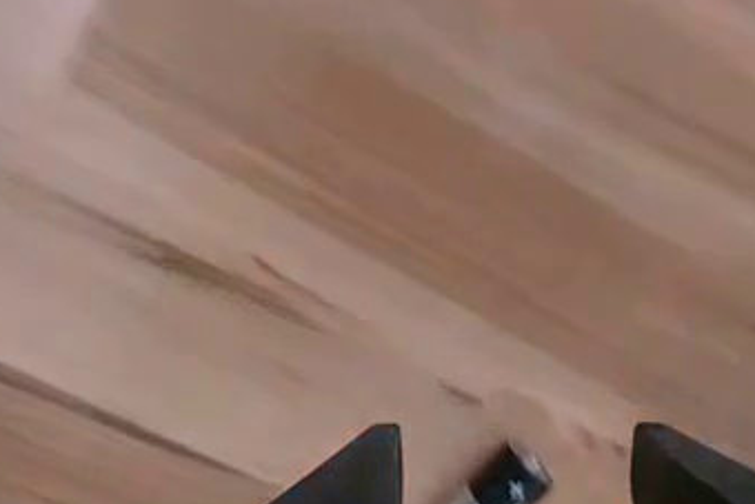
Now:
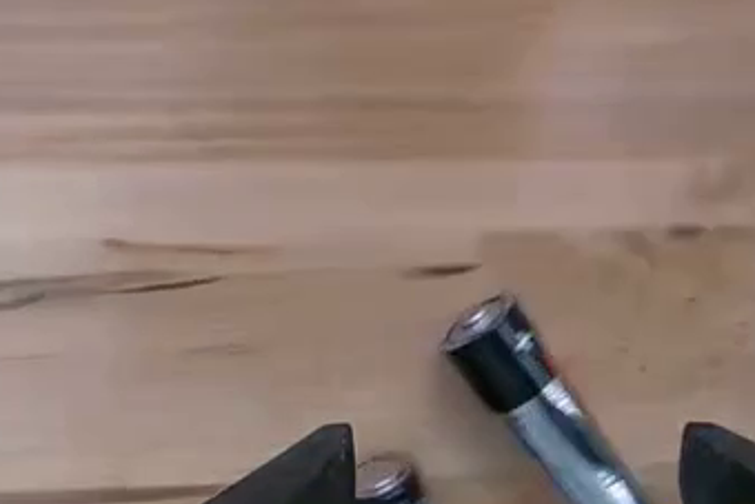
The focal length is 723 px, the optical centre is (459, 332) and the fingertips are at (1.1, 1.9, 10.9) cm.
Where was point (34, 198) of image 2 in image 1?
[226, 205]
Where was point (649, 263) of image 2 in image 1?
[587, 456]
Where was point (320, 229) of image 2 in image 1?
[403, 329]
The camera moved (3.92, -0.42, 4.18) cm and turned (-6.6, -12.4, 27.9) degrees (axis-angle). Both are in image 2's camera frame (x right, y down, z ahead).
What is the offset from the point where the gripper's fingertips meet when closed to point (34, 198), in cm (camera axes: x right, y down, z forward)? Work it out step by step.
Same point in image 1: (226, 205)
Lens distortion: small
With the camera's turn undone = (226, 205) rotated by (6.6, 12.4, -27.9) degrees = (331, 213)
Disparity in x = 331 - 34 = 297 px
Pixels from centre = 331 - 459 = -128 px
Depth = (focal length × move right - pixels from centre × move ahead) / disparity = (723 × 3.92 - (-128) × 4.18) / 297 = (2834.16 - (-535.04)) / 297 = 3369.2 / 297 = 11.3 cm
Right of the camera = (x - centre x) × depth / focal length = (34 - 459) × 11.3 / 723 = -6.6 cm
Down from the camera = (y - centre y) × depth / focal length = (198 - 332) × 11.3 / 723 = -2.1 cm
Offset = (right, down, depth) - fingertips = (-6.6, -2.1, 11.3) - (1.1, 1.9, 10.9) = (-7.7, -4.0, 0.4) cm
Would the fingertips close on that exact spot? no
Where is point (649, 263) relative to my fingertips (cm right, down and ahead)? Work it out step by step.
Same point in image 1: (587, 456)
Lens distortion: small
With the camera's turn undone = (587, 456) rotated by (6.6, 12.4, -27.9) degrees = (777, 263)
Disparity in x = 777 - 649 = 128 px
Pixels from centre = 777 - 459 = 318 px
Depth = (focal length × move right - pixels from centre × move ahead) / disparity = (723 × 3.92 - 318 × 4.18) / 128 = (2834.16 - 1329.24) / 128 = 1504.92 / 128 = 11.8 cm
Right of the camera = (x - centre x) × depth / focal length = (649 - 459) × 11.8 / 723 = 3.1 cm
Down from the camera = (y - centre y) × depth / focal length = (263 - 332) × 11.8 / 723 = -1.1 cm
Offset = (right, down, depth) - fingertips = (3.1, -1.1, 11.8) - (1.1, 1.9, 10.9) = (2.0, -3.0, 0.9) cm
Would the fingertips close on that exact spot? no
